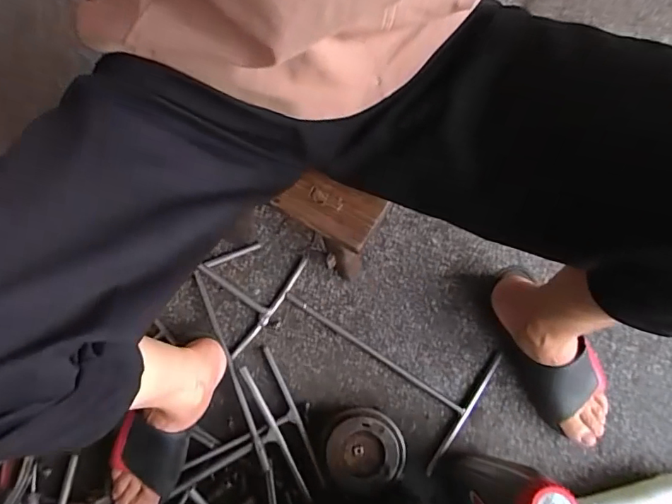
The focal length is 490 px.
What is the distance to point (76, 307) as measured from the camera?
28.3 cm

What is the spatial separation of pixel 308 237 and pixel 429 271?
0.594ft

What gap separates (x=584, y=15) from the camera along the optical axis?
820 millimetres

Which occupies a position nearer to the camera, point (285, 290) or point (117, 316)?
point (117, 316)

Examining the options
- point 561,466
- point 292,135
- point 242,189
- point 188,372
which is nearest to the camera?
point 292,135

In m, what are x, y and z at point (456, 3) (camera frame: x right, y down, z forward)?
(0.078, -0.159, 0.338)

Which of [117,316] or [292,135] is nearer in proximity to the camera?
[117,316]

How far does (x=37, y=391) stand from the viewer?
9.91 inches

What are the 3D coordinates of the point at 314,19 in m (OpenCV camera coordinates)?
(-0.012, -0.118, 0.266)

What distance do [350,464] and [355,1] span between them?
49.1cm

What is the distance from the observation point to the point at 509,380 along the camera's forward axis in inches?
25.38

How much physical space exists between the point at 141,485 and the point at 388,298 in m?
0.397

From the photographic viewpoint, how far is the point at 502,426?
63.1 centimetres

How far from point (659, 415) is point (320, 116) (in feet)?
1.953

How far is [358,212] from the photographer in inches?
20.54

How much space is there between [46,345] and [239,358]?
0.426 m

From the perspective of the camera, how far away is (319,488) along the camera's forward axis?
59.5 centimetres

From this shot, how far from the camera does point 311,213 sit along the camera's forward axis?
1.728 ft

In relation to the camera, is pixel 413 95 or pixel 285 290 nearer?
pixel 413 95

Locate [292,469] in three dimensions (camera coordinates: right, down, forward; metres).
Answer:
(-0.058, 0.285, 0.602)

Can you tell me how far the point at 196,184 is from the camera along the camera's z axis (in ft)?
1.258

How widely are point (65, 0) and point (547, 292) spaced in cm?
86.4

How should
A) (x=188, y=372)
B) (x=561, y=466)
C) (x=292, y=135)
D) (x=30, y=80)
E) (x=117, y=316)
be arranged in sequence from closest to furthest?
(x=117, y=316), (x=292, y=135), (x=188, y=372), (x=561, y=466), (x=30, y=80)
